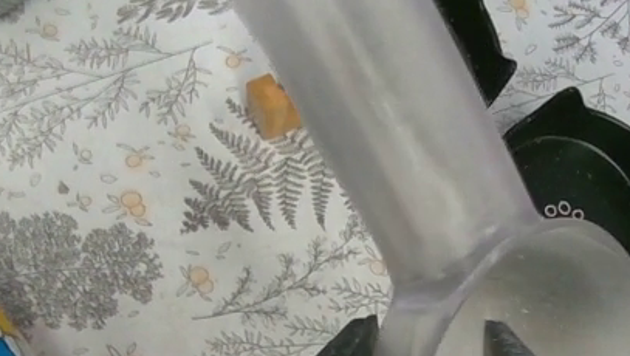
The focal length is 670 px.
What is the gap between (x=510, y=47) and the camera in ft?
1.545

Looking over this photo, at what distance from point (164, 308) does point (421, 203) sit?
29.5cm

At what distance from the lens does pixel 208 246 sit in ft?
1.343

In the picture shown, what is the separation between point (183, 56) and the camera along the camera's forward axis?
45.0 cm

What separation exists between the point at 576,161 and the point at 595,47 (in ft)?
0.369

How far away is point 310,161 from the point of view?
432 mm

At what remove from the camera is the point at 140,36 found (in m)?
0.453

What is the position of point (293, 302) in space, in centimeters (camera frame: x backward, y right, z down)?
(-40.1, -1.2, 7.5)

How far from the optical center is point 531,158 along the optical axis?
1.358ft

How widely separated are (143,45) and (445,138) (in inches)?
13.93

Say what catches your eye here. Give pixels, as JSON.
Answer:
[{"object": "clear scoop", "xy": [384, 136]}]

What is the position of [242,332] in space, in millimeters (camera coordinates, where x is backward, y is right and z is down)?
(-393, -41, 90)

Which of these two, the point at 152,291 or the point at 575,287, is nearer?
the point at 575,287

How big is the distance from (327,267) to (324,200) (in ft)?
0.140

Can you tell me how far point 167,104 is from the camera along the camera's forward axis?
439mm

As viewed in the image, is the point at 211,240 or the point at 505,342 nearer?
the point at 505,342

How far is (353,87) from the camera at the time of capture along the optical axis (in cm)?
13.1

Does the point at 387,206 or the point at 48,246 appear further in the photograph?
the point at 48,246
